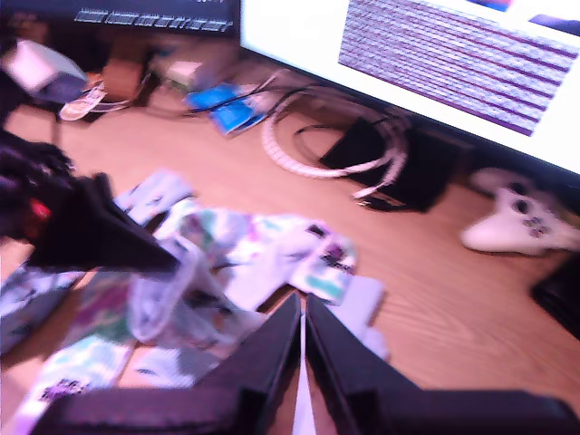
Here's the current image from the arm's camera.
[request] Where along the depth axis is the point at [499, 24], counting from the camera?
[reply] 42.2 cm.
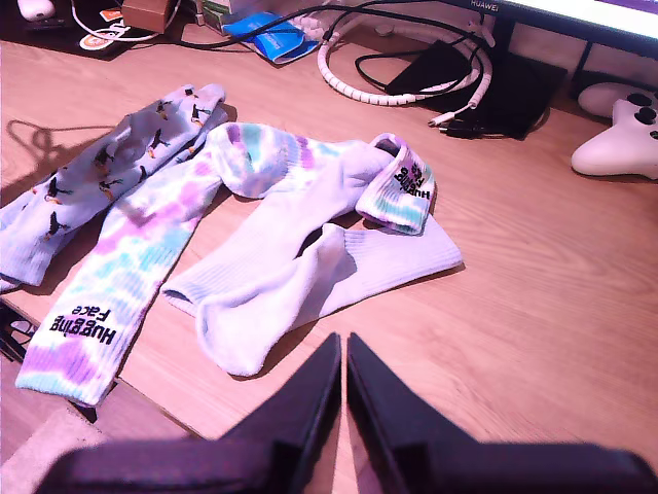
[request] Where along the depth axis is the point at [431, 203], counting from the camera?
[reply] 45.9 cm.
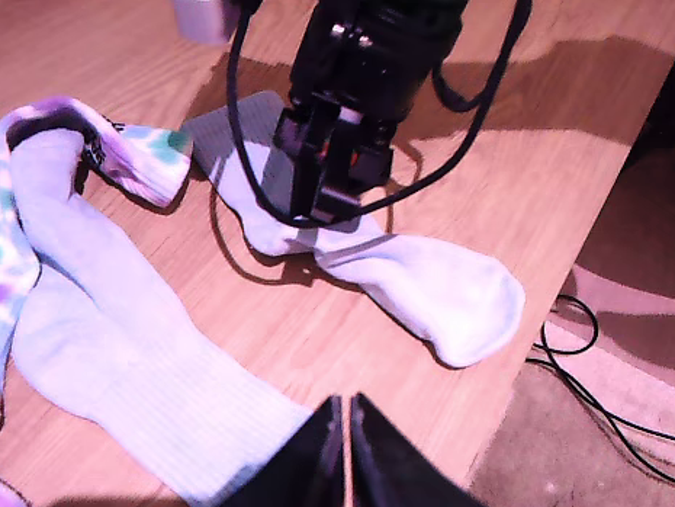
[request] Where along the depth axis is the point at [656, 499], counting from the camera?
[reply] 110.0 cm.
